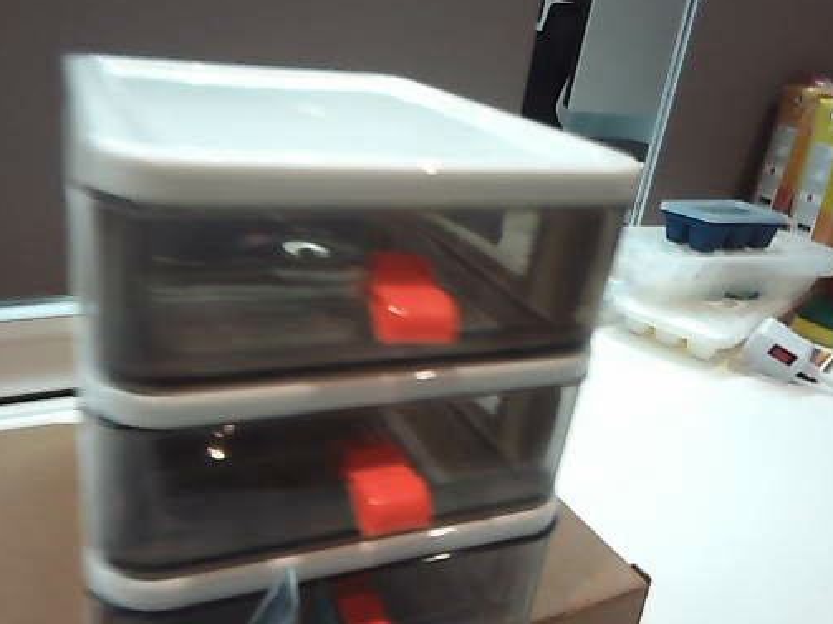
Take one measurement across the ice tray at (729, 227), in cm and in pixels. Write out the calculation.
Physical span ≈ 12.2 cm
Edges: (664, 225), (785, 225)
Apparent span = 785 - 664 = 121 px
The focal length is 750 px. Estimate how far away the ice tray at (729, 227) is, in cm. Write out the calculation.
Distance from the camera = focal length · physical span / apparent span = 750 · 12.2 / 121 = 75.6 cm
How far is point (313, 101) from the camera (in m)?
0.26
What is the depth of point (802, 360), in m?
0.66
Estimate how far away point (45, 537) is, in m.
0.28
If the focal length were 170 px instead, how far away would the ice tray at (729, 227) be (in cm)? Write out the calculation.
Distance from the camera = focal length · physical span / apparent span = 170 · 12.2 / 121 = 17.1 cm
